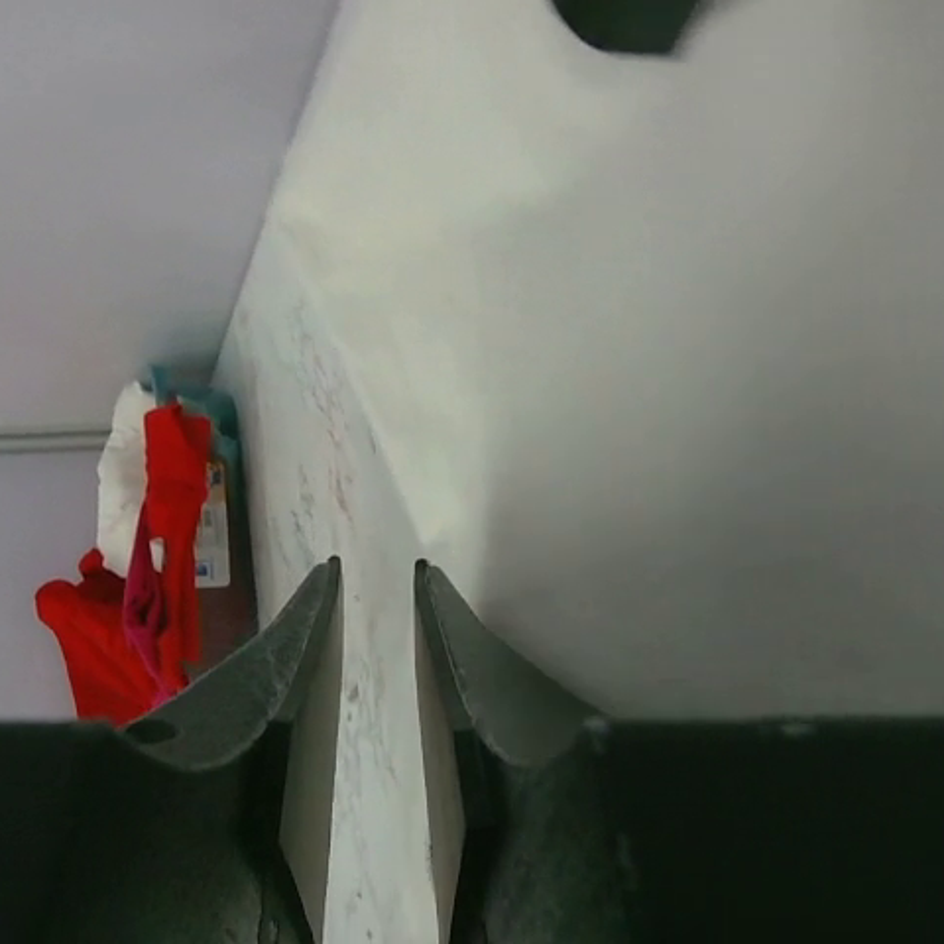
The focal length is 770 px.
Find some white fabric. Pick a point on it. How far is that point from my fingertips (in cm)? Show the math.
Where the fingertips would meet: pixel (377, 581), depth ≈ 14.9 cm
White fabric: pixel (122, 463), depth ≈ 89.6 cm
Forward = object depth − fingertip depth = 89.6 − 14.9 = 74.7 cm
Right of the fingertips ≈ -30.7 cm
Down from the fingertips ≈ -3.4 cm
Straight-line distance = √(forward² + right² + down²) = √(74.7² + (-30.7)² + (-3.4)²) = 80.8 cm
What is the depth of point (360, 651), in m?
0.504
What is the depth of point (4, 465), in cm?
99.1
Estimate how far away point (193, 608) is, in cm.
70.3
